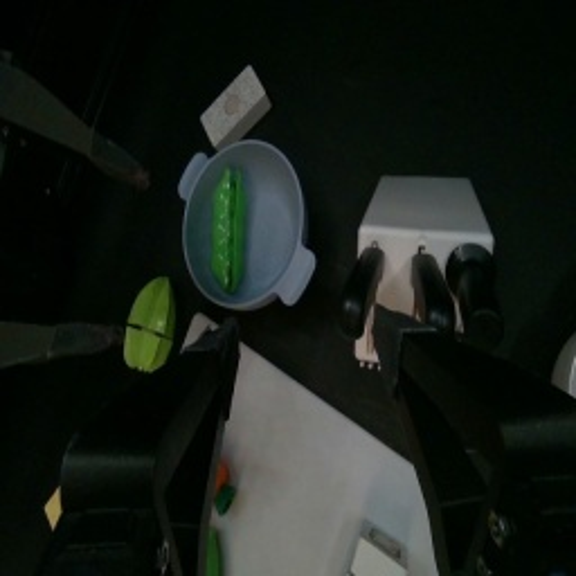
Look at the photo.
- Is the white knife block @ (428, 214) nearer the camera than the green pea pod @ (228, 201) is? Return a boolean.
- True
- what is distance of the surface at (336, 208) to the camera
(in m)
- Approximately 0.362 meters.
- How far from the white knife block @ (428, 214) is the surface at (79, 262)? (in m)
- Approximately 0.430 meters.
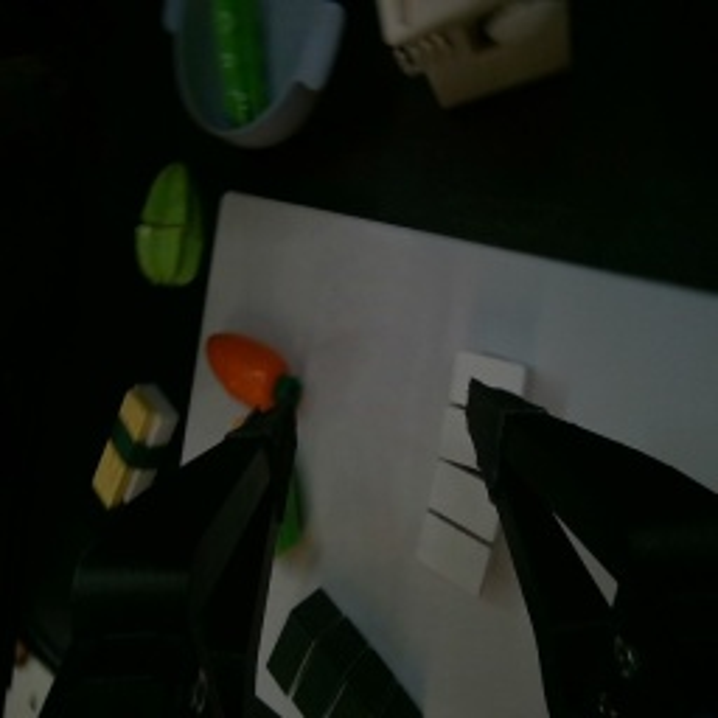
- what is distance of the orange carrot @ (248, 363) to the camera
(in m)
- Approximately 0.308 meters.
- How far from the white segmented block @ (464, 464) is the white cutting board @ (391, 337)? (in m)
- Approximately 0.087 meters.
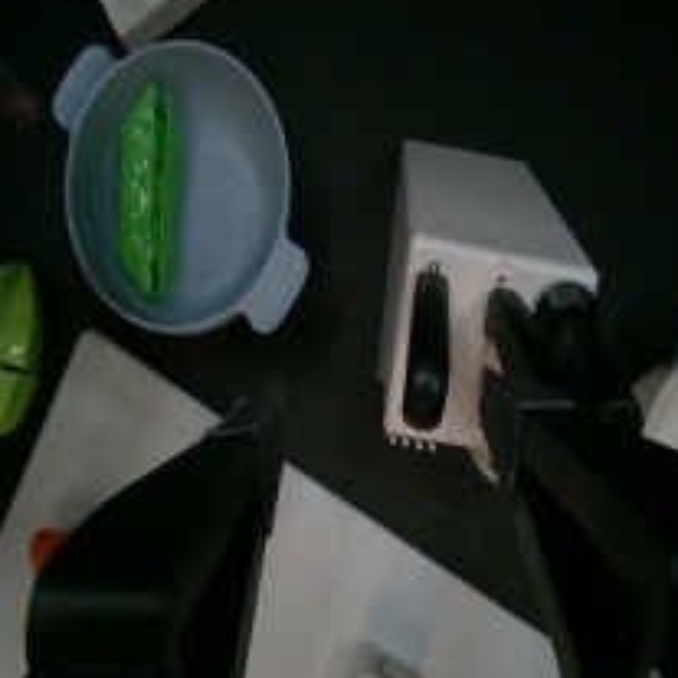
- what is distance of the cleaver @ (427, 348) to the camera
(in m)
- Approximately 0.153 meters.
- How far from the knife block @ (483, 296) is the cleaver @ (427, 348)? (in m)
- Approximately 0.051 meters.
